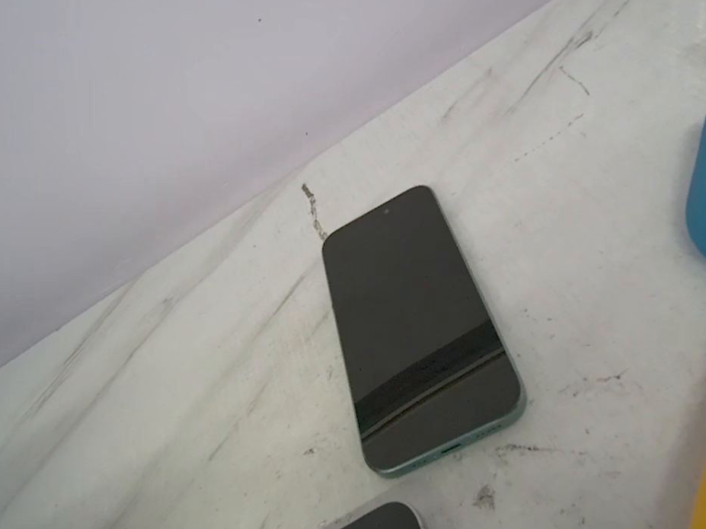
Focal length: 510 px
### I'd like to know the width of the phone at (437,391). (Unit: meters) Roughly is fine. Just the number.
0.07

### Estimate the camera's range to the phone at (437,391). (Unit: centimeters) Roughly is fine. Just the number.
22

